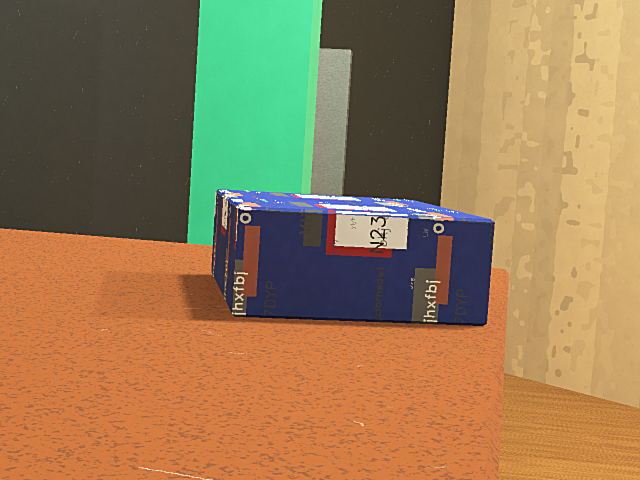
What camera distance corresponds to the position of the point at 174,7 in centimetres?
336.3

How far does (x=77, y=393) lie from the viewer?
189 millimetres

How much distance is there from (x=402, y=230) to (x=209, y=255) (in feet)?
0.505

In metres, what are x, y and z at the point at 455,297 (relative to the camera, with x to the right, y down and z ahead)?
(0.036, 0.015, 0.289)

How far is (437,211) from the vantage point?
1.019 feet

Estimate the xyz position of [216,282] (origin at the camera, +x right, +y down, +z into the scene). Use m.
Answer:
(-0.033, 0.013, 0.346)

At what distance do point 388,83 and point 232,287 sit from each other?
3725 mm

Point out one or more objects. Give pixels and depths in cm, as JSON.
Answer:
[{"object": "box", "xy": [350, 259], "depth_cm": 28.3}]

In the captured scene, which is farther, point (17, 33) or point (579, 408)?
point (579, 408)

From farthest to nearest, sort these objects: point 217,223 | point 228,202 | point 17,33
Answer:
point 17,33 → point 217,223 → point 228,202

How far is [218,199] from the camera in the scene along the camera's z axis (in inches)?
13.73

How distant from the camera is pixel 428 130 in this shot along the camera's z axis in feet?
13.469

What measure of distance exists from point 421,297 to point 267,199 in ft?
0.189

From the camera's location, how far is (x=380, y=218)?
0.930 ft

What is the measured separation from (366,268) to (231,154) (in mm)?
1818

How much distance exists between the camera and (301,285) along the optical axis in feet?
0.925

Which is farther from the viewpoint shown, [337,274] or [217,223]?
[217,223]

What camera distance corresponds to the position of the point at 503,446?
2.943m
